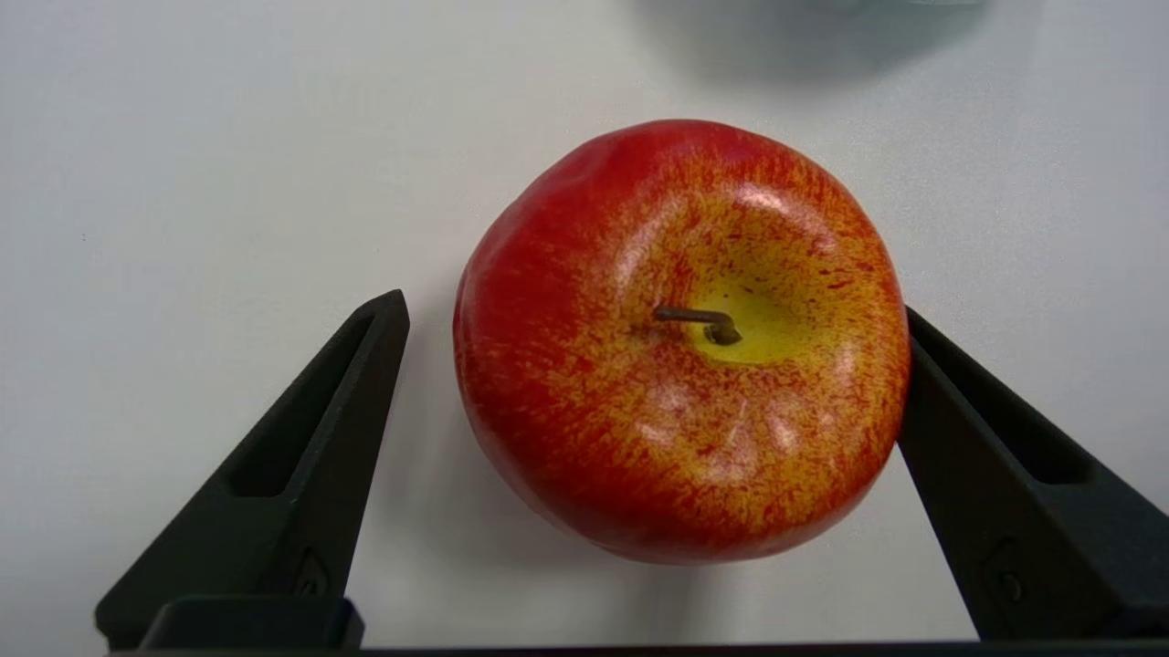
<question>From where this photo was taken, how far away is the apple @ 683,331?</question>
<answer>approx. 84 millimeters</answer>
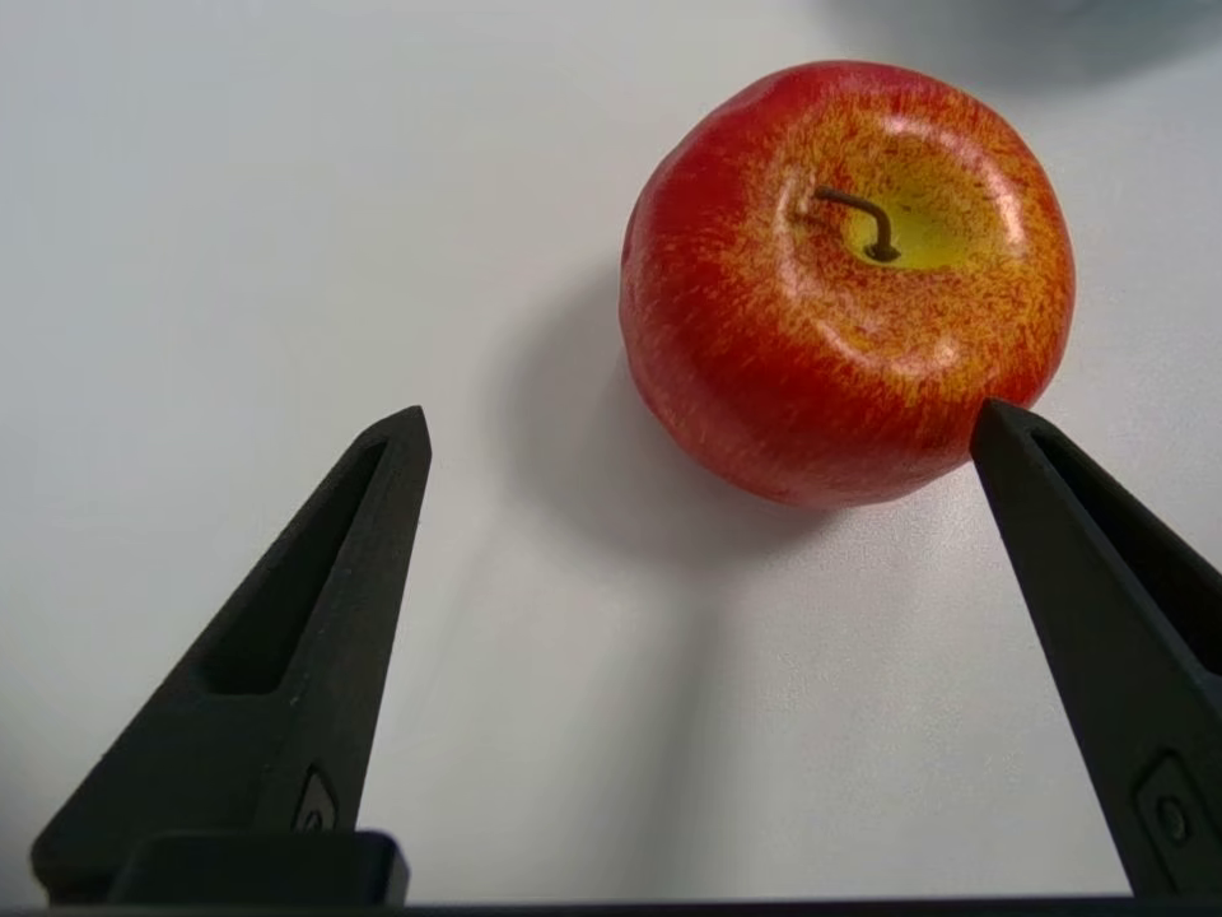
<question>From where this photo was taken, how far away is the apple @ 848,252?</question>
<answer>approx. 132 millimeters</answer>
